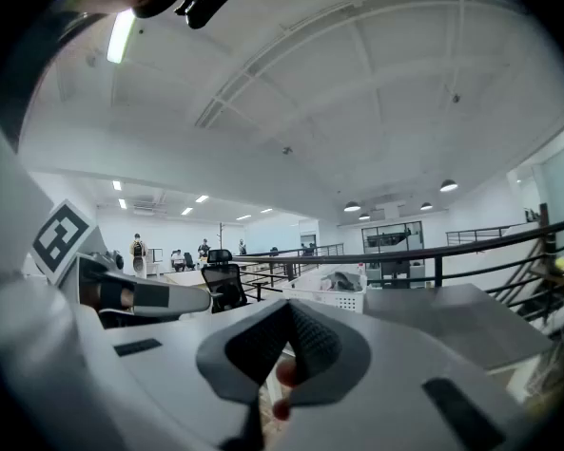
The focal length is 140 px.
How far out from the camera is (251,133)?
9.339ft

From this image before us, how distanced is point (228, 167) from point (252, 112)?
3.839 ft

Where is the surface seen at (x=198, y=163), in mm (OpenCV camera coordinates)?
(-1496, -1099, 2272)

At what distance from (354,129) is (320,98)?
119.1cm

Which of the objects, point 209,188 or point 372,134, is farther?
point 372,134

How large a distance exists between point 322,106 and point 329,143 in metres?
1.086

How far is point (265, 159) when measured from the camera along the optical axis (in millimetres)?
3457

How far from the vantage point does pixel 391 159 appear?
342.3cm

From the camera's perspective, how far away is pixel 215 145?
8.219ft

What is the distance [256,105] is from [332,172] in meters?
3.084

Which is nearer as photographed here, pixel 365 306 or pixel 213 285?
pixel 365 306

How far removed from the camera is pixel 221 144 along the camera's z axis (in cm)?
259.2

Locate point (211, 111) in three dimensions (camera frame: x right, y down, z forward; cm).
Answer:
(-122.3, -194.9, 196.9)

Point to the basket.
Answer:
[334, 289]

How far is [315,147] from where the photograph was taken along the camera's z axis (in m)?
3.401

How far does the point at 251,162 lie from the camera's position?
3.145 metres

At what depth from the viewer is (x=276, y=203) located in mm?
3648

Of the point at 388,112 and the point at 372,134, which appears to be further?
the point at 372,134
